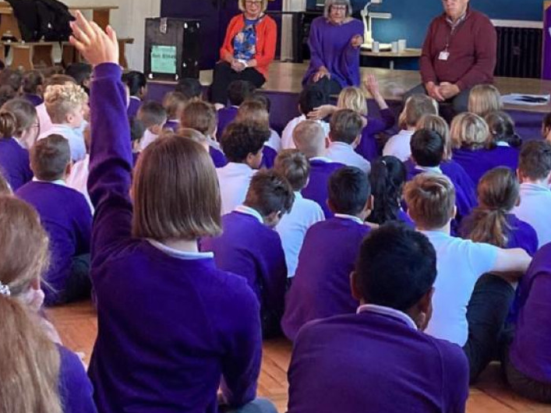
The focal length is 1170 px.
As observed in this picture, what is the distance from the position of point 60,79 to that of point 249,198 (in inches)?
112

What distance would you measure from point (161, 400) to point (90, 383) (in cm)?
69

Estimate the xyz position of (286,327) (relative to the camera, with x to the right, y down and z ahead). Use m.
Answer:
(0.04, 0.43, 4.16)

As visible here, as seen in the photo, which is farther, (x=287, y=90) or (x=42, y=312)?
(x=287, y=90)

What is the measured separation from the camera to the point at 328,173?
5.17 m

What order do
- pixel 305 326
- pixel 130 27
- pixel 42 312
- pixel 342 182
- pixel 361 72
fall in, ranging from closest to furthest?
pixel 42 312 → pixel 305 326 → pixel 342 182 → pixel 361 72 → pixel 130 27

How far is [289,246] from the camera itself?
4.57 meters

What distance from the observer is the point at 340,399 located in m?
2.26

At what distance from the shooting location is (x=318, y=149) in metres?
5.30

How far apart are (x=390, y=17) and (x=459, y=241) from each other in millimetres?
8720

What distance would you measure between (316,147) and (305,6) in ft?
25.0

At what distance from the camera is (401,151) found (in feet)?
20.0

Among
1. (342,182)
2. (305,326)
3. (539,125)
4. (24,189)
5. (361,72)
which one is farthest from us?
(361,72)

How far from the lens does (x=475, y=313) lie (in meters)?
4.14

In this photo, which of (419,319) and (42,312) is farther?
(419,319)

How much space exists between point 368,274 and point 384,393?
27 centimetres

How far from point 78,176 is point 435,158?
1.60 m

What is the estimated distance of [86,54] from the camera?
2.67 metres

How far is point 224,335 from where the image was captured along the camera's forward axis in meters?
2.53

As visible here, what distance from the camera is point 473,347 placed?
4.10m

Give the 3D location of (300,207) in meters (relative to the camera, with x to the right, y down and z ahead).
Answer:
(0.10, 0.00, 4.57)

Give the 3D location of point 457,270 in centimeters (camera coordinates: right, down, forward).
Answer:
(58, 20, 371)

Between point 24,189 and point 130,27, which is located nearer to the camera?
point 24,189
